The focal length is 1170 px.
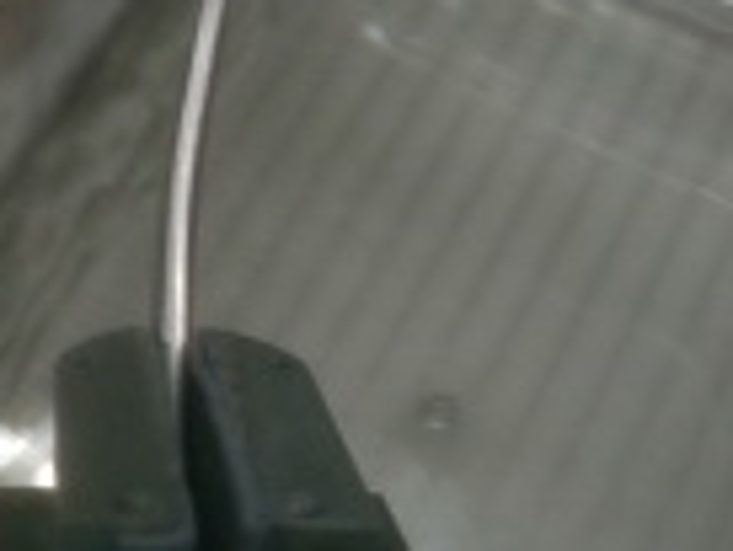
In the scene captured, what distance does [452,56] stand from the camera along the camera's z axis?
285 mm

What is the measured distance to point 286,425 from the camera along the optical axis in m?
0.086

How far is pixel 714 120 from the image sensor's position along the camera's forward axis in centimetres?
28.9

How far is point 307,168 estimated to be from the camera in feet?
0.871

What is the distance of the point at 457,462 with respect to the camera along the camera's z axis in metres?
0.243

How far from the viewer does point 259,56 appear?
0.276 meters

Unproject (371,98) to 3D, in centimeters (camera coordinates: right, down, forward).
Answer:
(0.0, -4.0, 27.6)

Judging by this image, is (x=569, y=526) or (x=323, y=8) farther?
(x=323, y=8)

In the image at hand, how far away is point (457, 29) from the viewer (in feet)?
0.946

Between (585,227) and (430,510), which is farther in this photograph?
(585,227)

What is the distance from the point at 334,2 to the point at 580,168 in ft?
0.223

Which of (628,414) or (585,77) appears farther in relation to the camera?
(585,77)

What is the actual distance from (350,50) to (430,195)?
0.134ft

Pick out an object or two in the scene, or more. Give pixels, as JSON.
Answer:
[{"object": "utensil", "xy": [189, 157]}]

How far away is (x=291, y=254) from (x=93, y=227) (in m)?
0.043

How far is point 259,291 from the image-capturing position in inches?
9.88

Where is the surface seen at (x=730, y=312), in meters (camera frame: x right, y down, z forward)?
(0.073, 0.008, 0.269)

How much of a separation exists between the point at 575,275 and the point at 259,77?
8.2 cm
